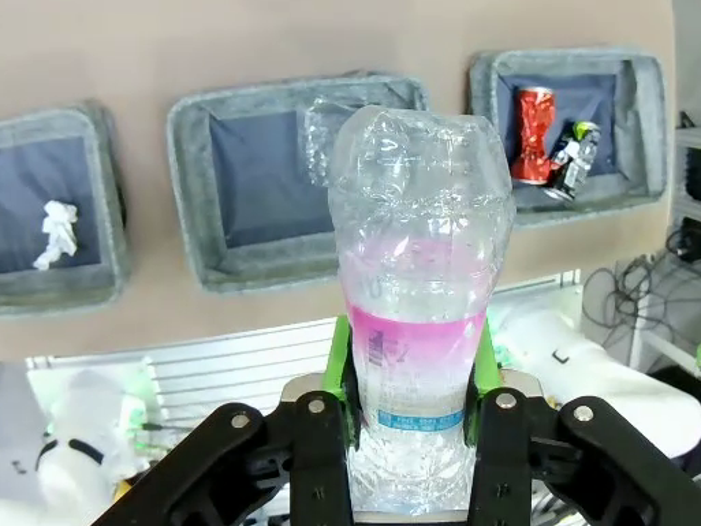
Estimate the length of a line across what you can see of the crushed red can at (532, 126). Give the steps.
Real size ≈ 12.6 cm
Edges: (530, 183), (535, 88)
Apparent size = √((535 − 530)² + (183 − 88)²) = 95 px
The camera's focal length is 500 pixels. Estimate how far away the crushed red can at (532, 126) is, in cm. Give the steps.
Distance = focal length × real size / apparent size = 500 × 12.6 / 95 = 66.3 cm
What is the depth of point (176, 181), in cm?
48.1
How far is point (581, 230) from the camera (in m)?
0.740
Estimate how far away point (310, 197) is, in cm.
60.6
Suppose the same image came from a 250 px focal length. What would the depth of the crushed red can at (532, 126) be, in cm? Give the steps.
Distance = focal length × real size / apparent size = 250 × 12.6 / 95 = 33.2 cm
